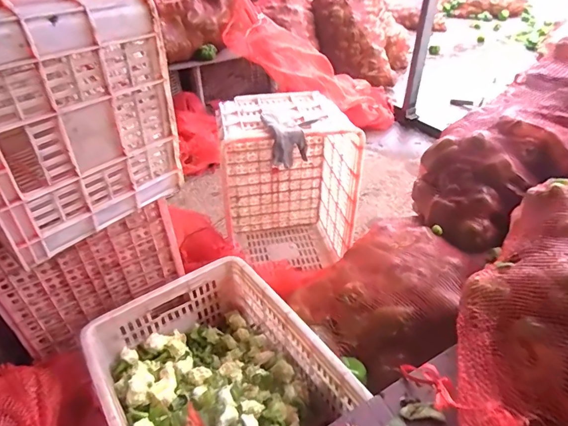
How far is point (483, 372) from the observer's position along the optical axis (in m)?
0.52

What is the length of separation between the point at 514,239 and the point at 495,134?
0.32 metres

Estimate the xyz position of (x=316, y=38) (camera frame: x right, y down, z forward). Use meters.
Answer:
(0.193, -1.041, 2.305)

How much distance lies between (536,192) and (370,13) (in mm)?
1882

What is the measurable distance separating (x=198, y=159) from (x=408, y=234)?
112.8cm

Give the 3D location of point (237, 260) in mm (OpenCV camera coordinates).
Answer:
(-105, 106, 872)

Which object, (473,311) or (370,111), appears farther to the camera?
(370,111)

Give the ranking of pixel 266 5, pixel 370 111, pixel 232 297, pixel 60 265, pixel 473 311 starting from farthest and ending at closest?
pixel 266 5
pixel 370 111
pixel 232 297
pixel 60 265
pixel 473 311

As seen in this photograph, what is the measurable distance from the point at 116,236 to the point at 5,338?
2.199 feet

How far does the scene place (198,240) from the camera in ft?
3.33

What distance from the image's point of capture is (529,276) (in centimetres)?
54.7

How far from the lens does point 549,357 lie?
21.68 inches

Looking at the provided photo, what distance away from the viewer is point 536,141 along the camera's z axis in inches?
32.71

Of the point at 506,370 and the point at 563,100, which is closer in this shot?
the point at 506,370

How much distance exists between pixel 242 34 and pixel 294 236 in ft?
3.60

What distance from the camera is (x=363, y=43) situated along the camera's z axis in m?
2.19

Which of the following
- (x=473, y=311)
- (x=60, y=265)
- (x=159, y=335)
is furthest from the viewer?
(x=159, y=335)

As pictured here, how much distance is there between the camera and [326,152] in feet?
3.91

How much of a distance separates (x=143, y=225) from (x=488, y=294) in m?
0.64

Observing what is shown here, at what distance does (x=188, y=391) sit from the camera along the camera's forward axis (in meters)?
0.75

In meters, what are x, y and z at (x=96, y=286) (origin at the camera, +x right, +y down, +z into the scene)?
(-0.392, 0.155, 0.809)

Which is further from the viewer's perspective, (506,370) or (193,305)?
(193,305)

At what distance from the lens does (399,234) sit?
0.90 meters
